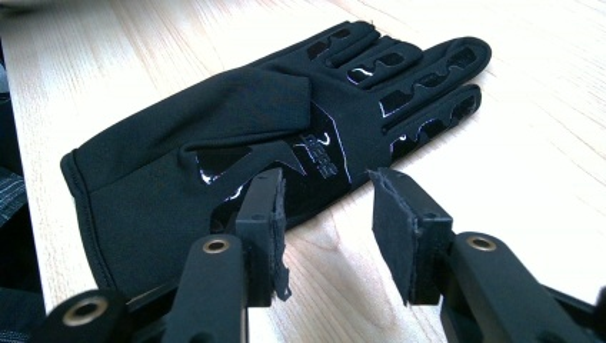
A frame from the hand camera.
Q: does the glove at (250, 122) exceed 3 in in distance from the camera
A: yes
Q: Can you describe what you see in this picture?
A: A black glove with shiny grip patches lies on a pale wooden table, with the two dark jaws of my gripper open in front of it.
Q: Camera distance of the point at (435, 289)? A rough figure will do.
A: Its depth is about 3 in.
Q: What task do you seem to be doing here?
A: I seem to be reaching towards a glove on the table, perhaps to pick it up or move it.
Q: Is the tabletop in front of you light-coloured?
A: Yes, the tabletop is a pale wood colour.
